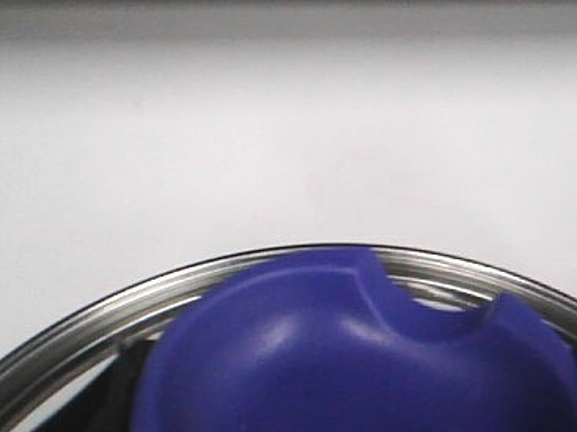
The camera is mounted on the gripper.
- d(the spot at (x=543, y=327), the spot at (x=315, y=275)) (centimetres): 3.2
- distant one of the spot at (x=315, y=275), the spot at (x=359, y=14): spot at (x=359, y=14)
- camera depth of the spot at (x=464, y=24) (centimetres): 38.6
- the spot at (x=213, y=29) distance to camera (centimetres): 37.0
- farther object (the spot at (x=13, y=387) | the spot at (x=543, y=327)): spot at (x=13, y=387)
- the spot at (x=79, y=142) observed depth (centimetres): 38.5
